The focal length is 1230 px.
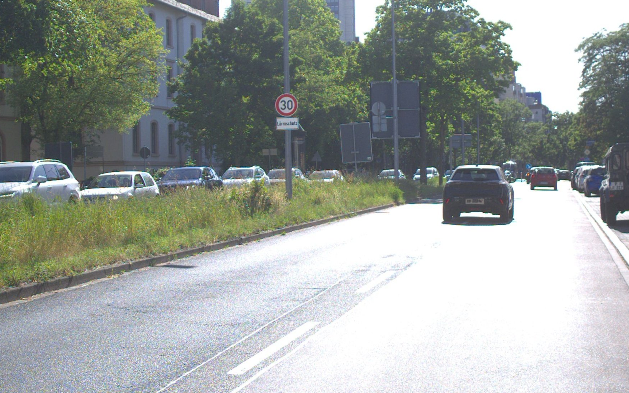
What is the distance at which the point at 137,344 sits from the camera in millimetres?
10469

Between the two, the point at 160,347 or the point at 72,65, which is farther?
the point at 72,65

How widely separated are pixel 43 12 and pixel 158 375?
1506 inches

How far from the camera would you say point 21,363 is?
30.7 feet

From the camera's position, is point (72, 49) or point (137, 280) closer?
point (137, 280)

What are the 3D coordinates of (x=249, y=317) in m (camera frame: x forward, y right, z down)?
(12.27, -0.65, 1.20)

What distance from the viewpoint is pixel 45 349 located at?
10.2m

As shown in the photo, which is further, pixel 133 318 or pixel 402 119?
pixel 402 119

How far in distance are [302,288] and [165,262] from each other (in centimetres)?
378

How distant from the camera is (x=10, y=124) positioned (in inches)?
2560

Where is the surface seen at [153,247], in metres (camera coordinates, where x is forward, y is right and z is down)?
(18.65, -2.45, 0.77)

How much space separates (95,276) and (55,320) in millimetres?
3536

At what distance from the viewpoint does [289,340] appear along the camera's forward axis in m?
10.8

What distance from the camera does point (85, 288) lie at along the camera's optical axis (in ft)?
50.3

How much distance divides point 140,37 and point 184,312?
64.5 metres

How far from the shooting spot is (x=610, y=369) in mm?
9565

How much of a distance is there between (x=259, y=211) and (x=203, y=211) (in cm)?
321

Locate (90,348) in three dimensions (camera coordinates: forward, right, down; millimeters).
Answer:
(10338, -1884, 1270)

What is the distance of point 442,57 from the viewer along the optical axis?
6271 cm

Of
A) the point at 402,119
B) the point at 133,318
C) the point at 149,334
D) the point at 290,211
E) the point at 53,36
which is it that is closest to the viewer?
the point at 149,334

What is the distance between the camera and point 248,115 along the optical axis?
70.2m

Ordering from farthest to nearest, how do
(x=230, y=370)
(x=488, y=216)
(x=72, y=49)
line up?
1. (x=72, y=49)
2. (x=488, y=216)
3. (x=230, y=370)

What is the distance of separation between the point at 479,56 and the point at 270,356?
55528 mm
